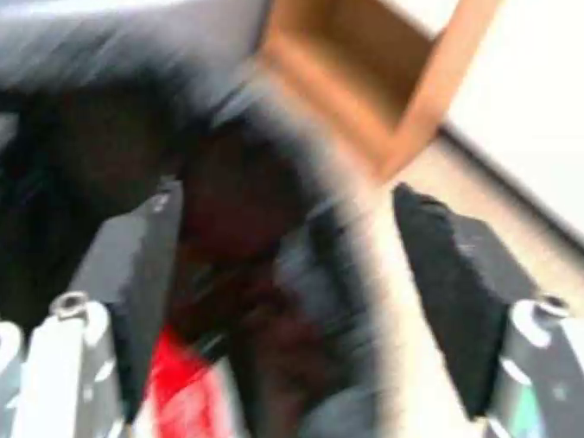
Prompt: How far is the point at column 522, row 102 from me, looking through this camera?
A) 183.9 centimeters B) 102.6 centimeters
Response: B

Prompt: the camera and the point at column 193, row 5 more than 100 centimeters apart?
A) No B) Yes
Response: A

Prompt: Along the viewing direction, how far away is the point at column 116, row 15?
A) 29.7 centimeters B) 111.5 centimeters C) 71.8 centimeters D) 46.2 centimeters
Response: C

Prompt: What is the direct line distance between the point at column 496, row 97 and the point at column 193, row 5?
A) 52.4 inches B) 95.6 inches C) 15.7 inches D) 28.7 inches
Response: D

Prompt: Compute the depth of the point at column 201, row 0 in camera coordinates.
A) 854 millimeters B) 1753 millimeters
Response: A

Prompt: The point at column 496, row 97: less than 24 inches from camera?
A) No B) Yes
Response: A

